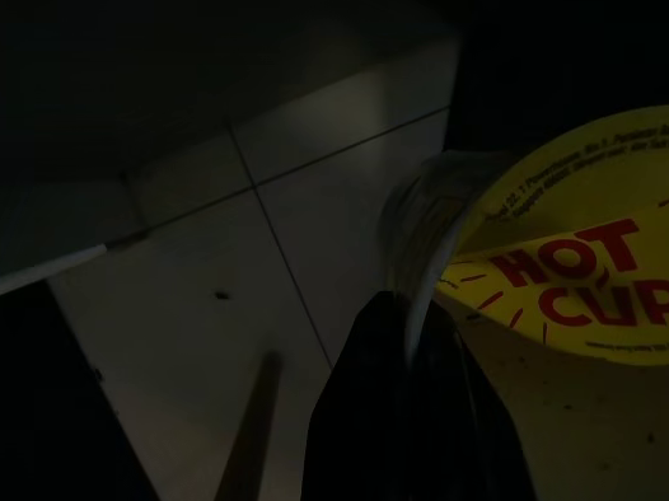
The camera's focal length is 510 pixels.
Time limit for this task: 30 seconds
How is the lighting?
The scene is very dark and dimly lit.
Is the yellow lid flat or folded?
Partly folded or creased
Looking at this photo, what's the depth of the yellow cup at pixel column 613, row 323? [cm] Tell me briefly.
Looks like 13.1 cm.
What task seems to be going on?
Handling a disposable food cup
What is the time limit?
30 seconds
